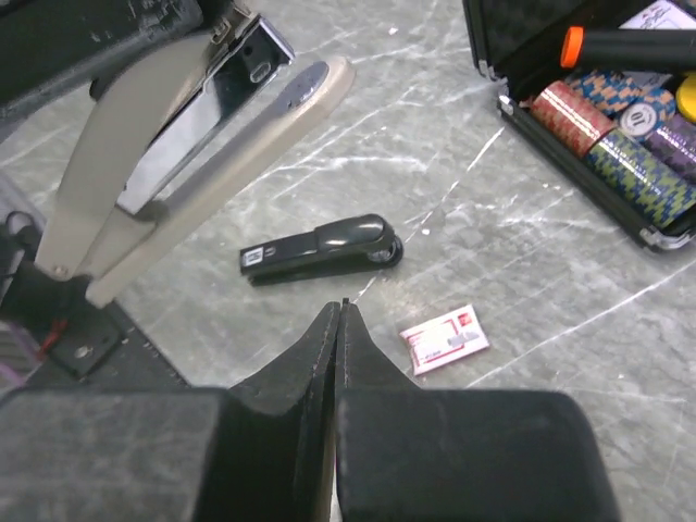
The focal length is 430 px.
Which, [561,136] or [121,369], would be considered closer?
[561,136]

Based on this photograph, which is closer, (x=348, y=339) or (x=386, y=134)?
(x=348, y=339)

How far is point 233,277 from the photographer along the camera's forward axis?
1.406ft

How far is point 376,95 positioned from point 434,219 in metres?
0.16

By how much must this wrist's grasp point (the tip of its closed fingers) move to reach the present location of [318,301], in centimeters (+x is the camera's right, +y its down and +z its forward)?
(-3.1, 2.2, 25.5)

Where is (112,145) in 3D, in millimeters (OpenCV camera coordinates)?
(-86, -40, 149)

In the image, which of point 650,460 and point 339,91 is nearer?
point 339,91

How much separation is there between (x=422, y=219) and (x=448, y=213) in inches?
1.00

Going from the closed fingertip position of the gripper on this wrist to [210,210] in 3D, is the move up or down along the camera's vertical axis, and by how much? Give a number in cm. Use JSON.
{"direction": "up", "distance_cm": 3.8}

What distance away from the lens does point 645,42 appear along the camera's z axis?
1.184 feet

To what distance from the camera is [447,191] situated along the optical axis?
41.9cm

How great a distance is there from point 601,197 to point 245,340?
346 millimetres

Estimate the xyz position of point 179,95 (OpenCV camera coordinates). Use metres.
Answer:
(-0.060, -0.055, 0.143)

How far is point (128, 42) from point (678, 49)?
1.389 ft

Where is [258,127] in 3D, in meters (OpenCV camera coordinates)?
(-0.038, -0.051, 0.166)

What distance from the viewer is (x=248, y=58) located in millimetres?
150

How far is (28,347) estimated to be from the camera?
0.44 metres

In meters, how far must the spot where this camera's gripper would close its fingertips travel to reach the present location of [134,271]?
0.10

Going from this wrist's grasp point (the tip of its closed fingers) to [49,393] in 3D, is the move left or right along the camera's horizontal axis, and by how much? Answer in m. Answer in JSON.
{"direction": "left", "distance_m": 0.019}

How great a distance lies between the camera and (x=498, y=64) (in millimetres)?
398

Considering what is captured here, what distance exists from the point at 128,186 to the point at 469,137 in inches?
13.77

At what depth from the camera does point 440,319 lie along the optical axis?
1.212 ft

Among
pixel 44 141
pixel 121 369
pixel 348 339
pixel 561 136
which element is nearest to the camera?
pixel 348 339

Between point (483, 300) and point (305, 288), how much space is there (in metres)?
0.17

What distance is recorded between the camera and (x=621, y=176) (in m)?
0.35

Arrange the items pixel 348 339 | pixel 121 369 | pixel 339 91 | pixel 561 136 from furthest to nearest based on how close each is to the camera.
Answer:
pixel 121 369 → pixel 561 136 → pixel 339 91 → pixel 348 339

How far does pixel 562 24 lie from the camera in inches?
16.08
